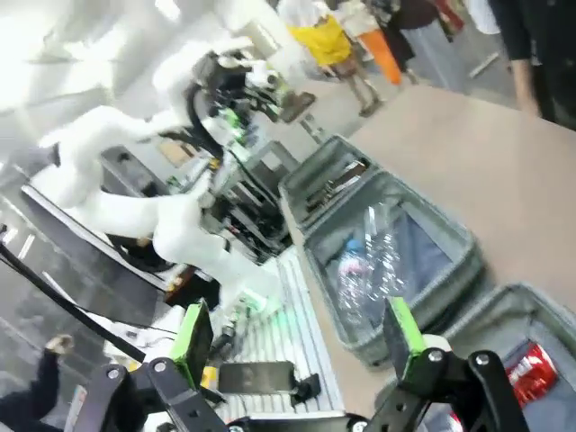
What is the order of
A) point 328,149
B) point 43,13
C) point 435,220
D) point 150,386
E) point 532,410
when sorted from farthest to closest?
point 43,13
point 328,149
point 435,220
point 532,410
point 150,386

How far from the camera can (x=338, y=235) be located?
2.062 ft

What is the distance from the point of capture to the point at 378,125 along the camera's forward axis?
36.89 inches

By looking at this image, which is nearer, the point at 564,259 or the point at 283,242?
the point at 564,259

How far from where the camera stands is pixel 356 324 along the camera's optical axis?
499 millimetres

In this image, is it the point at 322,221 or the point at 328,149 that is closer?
the point at 322,221

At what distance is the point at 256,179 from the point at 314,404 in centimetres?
201.3

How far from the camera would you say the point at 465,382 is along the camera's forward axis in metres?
0.09

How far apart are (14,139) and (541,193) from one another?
4.63 metres

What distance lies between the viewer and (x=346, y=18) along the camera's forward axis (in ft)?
7.99

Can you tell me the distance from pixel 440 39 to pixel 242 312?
5.958 ft

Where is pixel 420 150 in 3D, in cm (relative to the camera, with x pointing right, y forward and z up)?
(30.7, 70.6, 16.7)

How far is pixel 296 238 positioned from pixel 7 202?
14.011ft

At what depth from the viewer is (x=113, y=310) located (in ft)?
10.62

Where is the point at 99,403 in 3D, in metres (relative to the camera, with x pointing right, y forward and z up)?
(-0.054, 0.072, -0.052)

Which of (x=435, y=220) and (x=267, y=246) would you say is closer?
(x=435, y=220)

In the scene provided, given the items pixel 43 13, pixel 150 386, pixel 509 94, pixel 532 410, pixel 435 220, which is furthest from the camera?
pixel 43 13

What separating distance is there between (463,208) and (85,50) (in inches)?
163.11

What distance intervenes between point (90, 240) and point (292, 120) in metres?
2.83

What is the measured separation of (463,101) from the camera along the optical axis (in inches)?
27.68

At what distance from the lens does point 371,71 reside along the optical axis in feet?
11.26

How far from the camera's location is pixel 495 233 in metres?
0.43

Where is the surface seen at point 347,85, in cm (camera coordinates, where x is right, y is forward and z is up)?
(68.9, 353.8, 160.5)
